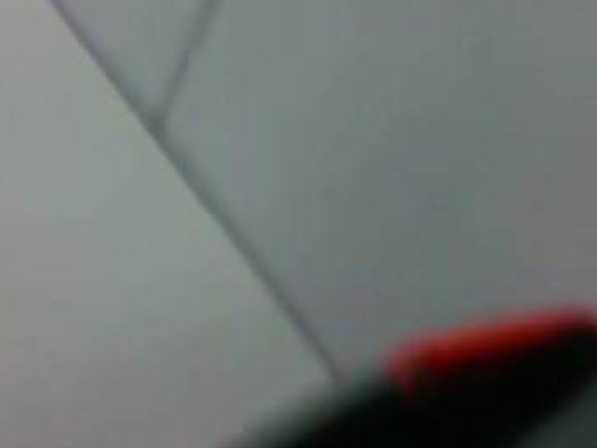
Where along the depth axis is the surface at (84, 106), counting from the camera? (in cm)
It's 68.8 centimeters away.

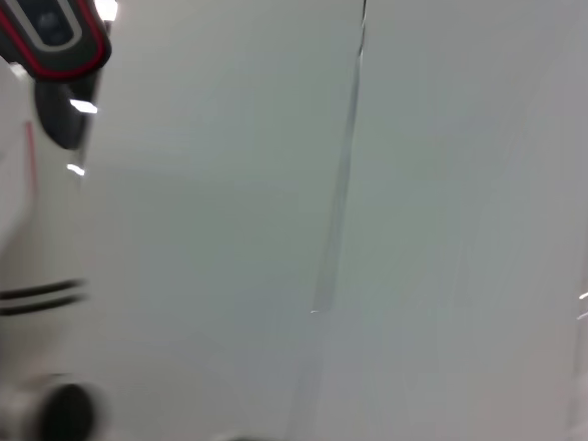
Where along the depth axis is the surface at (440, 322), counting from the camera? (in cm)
It's 87.0 centimeters away.

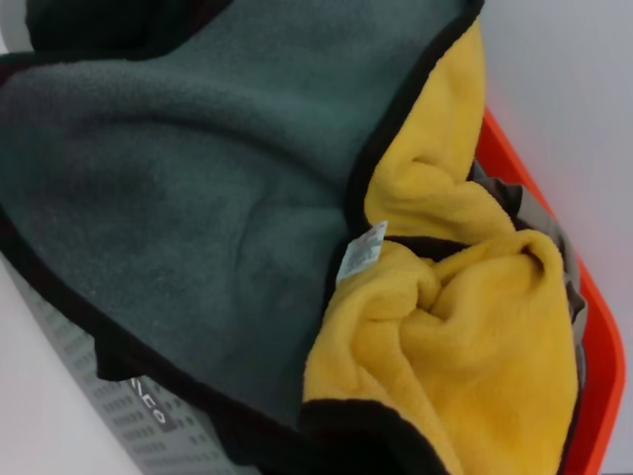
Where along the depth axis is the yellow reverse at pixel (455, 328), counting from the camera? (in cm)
It's 26.1 centimeters away.

